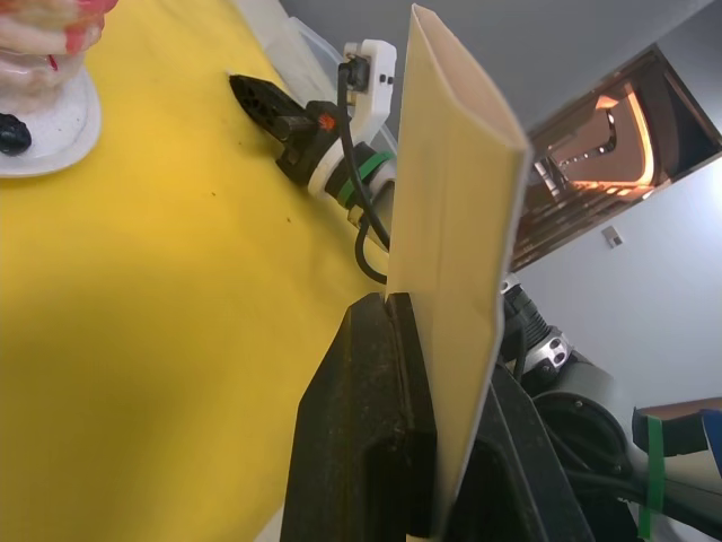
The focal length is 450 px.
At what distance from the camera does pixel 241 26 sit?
0.452 meters

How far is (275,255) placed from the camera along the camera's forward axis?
0.274 metres

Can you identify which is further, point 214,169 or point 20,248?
point 214,169

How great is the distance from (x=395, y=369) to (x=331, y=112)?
0.288 meters

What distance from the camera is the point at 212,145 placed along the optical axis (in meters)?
0.281

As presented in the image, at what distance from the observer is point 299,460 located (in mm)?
58

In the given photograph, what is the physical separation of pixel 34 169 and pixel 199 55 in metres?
0.216

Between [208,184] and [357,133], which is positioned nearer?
[208,184]

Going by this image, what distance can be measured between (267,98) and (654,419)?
35.8cm

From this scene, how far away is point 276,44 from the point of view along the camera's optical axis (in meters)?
0.471

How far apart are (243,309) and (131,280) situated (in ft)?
0.192

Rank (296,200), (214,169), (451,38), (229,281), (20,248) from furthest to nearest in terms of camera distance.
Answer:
(296,200) > (214,169) > (229,281) > (20,248) > (451,38)

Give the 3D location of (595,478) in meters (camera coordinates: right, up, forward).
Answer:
(0.141, -0.130, 0.277)

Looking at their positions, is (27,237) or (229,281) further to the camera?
(229,281)

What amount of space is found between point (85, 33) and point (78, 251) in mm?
77

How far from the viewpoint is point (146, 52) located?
27.4 centimetres

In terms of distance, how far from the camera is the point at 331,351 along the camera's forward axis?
7.3 centimetres

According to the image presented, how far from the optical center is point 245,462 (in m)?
0.176

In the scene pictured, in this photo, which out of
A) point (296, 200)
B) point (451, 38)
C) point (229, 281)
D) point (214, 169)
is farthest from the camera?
point (296, 200)

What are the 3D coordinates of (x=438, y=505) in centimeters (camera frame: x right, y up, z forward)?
(1.0, -3.3, 6.2)

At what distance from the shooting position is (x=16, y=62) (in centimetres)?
14.1

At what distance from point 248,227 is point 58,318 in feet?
0.432

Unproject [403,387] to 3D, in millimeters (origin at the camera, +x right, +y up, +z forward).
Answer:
(5, -17, 63)
